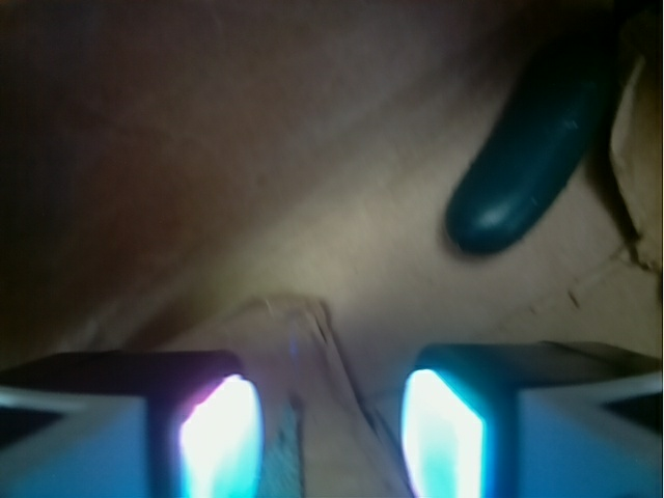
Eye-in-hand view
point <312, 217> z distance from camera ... 4in
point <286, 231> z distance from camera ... 4in
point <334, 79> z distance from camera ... 4in
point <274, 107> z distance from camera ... 4in
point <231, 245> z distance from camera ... 4in
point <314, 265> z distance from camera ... 4in
